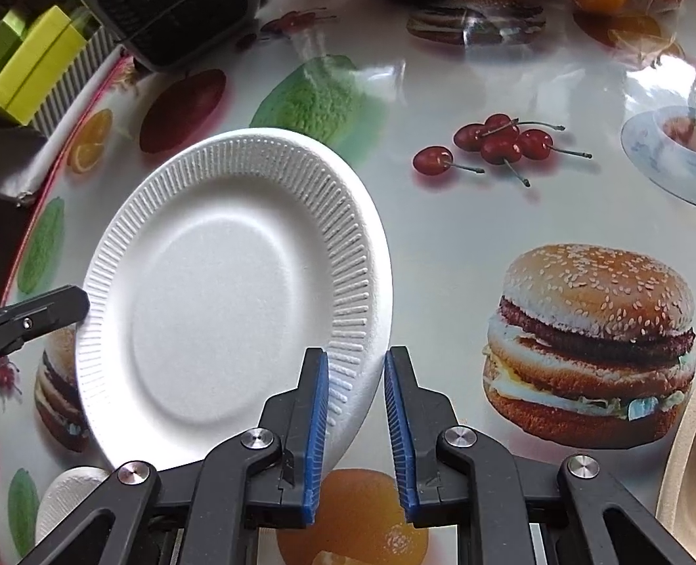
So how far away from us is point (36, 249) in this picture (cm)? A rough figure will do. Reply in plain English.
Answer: 29 cm.
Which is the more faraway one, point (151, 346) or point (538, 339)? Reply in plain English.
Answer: Point (151, 346).
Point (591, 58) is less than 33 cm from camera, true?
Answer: yes
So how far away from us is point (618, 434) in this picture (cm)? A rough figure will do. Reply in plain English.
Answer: 12 cm.
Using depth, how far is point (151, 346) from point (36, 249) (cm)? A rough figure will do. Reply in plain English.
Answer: I get 23 cm.
